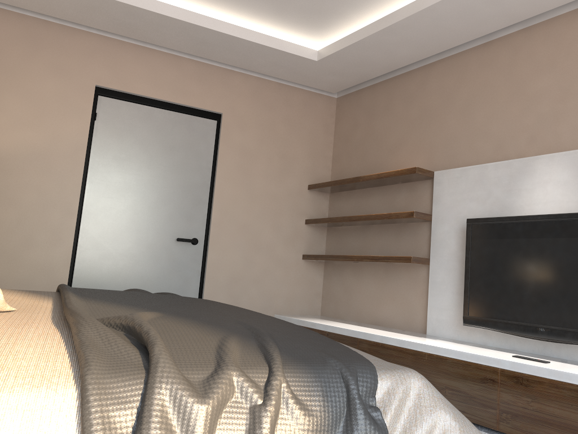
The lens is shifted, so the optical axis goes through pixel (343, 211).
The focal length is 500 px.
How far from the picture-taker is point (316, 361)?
1.00m

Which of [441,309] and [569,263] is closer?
[569,263]

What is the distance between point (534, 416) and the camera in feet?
8.07

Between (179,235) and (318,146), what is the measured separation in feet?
5.01

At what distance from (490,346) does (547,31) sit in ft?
6.75

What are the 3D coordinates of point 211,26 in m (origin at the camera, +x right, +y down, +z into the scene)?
(-0.98, -1.37, 3.67)

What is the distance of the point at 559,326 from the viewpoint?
270 centimetres

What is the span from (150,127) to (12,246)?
133 cm

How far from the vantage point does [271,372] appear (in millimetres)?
909

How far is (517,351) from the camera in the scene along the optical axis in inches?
118

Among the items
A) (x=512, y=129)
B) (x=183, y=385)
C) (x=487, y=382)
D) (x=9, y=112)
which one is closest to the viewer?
(x=183, y=385)

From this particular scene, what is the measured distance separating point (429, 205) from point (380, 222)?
465mm

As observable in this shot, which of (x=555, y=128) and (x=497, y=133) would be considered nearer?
(x=555, y=128)

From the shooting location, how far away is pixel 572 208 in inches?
113

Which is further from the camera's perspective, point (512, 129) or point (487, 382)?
point (512, 129)

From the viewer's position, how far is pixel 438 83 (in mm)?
3878

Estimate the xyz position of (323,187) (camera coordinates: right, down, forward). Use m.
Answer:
(-0.18, -0.22, 4.47)

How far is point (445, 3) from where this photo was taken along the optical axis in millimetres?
3114

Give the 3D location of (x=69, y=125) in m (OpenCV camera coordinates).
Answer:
(-2.06, -0.65, 3.74)

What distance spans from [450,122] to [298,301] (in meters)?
2.08

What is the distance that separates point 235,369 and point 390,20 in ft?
10.1

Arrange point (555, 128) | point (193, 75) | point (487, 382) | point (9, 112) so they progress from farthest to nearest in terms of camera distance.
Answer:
point (193, 75) → point (9, 112) → point (555, 128) → point (487, 382)

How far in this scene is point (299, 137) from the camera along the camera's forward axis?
4664mm
